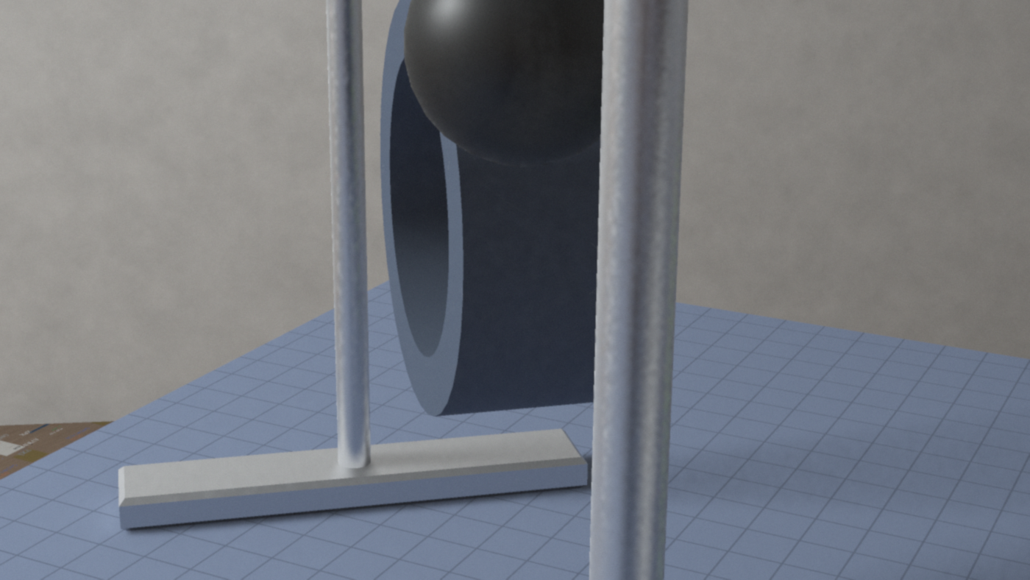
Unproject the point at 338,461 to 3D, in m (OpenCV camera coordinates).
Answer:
(-0.061, 0.060, 0.562)

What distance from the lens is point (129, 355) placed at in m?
2.694

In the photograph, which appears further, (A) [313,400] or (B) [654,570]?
(A) [313,400]

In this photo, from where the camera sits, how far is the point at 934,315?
285.5 cm

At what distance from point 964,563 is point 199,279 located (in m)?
2.252

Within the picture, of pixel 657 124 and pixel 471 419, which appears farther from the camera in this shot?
pixel 471 419

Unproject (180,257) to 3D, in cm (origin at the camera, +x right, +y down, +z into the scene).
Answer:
(-54.8, -5.2, 265.4)

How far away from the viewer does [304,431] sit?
0.618 metres

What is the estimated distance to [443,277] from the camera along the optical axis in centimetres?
44.1

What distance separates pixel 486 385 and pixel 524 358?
1.3cm

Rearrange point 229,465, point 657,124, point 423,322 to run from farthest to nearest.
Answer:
point 229,465
point 423,322
point 657,124

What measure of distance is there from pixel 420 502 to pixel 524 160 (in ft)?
0.966

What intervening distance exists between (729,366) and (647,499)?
1.511ft

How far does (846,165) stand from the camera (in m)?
2.749

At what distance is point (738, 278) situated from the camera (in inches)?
109.74

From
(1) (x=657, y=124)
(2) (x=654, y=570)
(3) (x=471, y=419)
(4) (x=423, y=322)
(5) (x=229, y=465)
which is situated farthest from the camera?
(3) (x=471, y=419)

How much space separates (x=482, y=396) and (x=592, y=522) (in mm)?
147

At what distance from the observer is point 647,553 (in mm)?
238

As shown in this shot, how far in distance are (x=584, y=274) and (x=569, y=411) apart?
0.917 ft

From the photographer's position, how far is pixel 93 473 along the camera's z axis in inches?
22.83

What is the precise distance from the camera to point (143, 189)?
2612 mm

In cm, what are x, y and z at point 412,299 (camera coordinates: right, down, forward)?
(-2.8, 0.3, 43.6)

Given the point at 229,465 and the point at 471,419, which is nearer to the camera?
the point at 229,465
